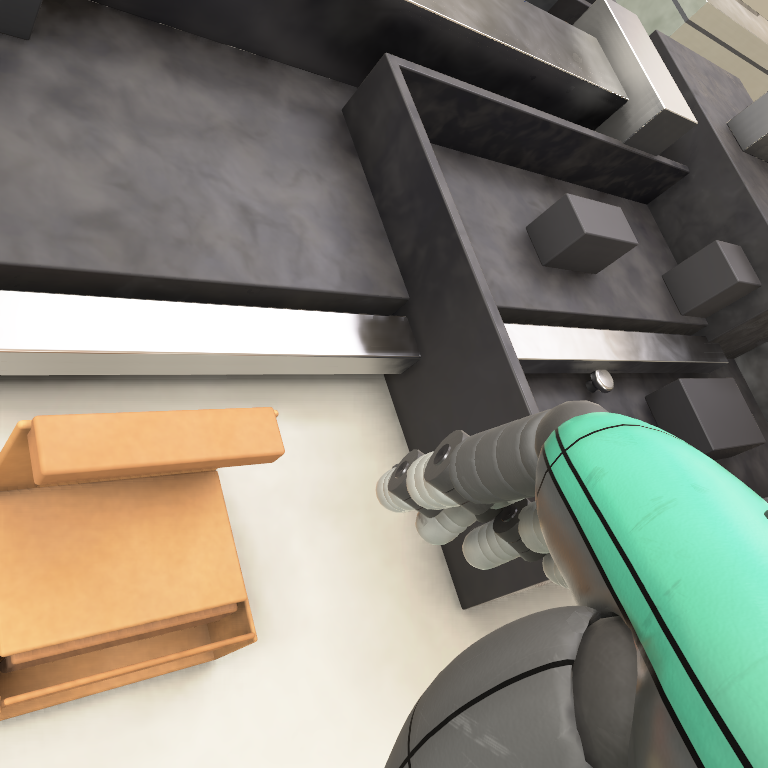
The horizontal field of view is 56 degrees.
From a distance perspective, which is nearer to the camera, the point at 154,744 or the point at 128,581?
the point at 128,581

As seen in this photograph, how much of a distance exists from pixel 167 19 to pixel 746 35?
2.029m

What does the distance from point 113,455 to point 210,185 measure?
11.07 inches

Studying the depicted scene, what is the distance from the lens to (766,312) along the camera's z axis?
90.2 centimetres

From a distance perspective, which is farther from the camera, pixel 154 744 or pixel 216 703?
pixel 216 703

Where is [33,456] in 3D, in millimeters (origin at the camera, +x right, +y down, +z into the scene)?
(-141, 29, 294)

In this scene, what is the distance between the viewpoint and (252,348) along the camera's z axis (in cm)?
49.4

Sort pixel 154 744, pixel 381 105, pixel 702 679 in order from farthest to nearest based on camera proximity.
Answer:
1. pixel 381 105
2. pixel 154 744
3. pixel 702 679

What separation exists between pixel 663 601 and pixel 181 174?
493mm

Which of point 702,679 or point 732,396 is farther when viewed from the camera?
point 732,396

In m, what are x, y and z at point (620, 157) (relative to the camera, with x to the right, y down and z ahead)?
(0.285, -0.273, 0.877)

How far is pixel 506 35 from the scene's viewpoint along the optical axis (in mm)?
721

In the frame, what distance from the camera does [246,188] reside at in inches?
21.55

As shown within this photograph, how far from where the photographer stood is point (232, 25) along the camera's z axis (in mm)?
595

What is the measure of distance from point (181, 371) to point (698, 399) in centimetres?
61.2

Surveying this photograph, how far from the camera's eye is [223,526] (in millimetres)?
409

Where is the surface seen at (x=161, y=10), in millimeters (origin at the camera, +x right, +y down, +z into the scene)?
(-172, -289, 563)

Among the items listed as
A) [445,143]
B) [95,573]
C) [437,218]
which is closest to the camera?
[95,573]

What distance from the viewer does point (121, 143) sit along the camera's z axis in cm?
49.4

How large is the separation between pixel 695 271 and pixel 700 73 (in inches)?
13.31

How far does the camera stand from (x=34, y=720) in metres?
0.367

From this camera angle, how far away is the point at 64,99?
482 mm

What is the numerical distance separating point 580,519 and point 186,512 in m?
0.324
